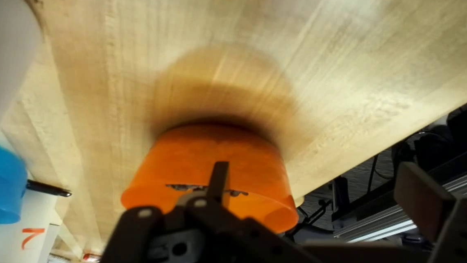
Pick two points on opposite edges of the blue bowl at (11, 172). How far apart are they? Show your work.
Real size ≈ 6.7 cm
Opposite edges: (11, 152), (11, 223)
Size in pixels = 223 - 152 = 71 px
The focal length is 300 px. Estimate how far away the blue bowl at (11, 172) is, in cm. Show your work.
Depth = focal length * real size / size in pixels = 300 * 6.7 / 71 = 28.3 cm
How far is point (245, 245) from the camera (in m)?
0.085
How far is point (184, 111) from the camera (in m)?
0.186
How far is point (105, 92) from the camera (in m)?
0.177
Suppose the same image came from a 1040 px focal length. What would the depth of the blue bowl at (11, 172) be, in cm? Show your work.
Depth = focal length * real size / size in pixels = 1040 * 6.7 / 71 = 98.1 cm
